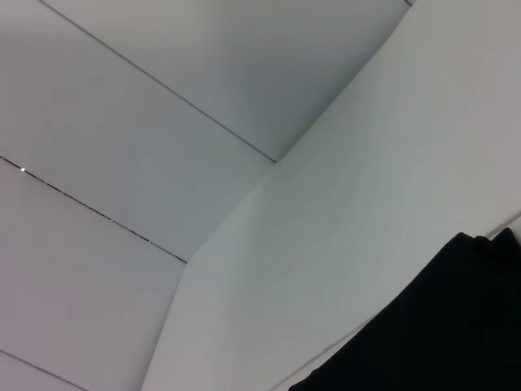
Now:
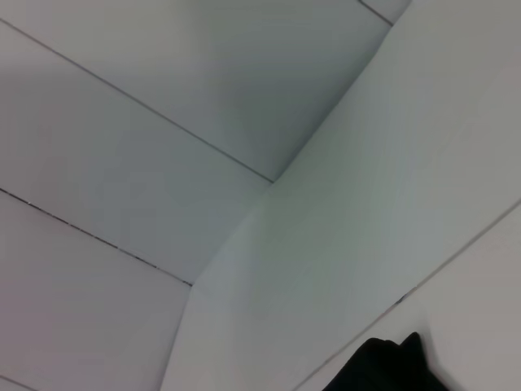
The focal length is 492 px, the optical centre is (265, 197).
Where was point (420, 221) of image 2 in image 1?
[434, 210]
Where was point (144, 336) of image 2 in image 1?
[135, 310]
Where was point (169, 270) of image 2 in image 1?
[164, 246]
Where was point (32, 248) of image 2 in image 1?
[24, 215]
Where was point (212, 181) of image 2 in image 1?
[212, 157]
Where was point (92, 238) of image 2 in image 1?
[86, 208]
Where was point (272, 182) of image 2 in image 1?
[274, 161]
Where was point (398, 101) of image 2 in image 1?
[414, 85]
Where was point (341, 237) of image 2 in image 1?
[346, 222]
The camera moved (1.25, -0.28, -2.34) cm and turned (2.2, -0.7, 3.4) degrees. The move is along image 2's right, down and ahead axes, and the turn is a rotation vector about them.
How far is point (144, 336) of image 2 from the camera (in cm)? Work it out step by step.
Same point in image 1: (135, 310)
Lens distortion: small
Without the rotation = (135, 310) rotated by (-2.2, 0.7, -3.4) degrees = (148, 337)
Parallax in x = 148 − 144 = 4 px, too small to triangulate
Estimated depth ≈ 109.7 cm
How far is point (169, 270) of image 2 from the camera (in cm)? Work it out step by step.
Same point in image 1: (164, 246)
Lens distortion: small
Without the rotation = (164, 246) rotated by (-2.2, 0.7, -3.4) degrees = (173, 271)
Parallax in x = 173 − 169 = 4 px, too small to triangulate
Estimated depth ≈ 121.3 cm
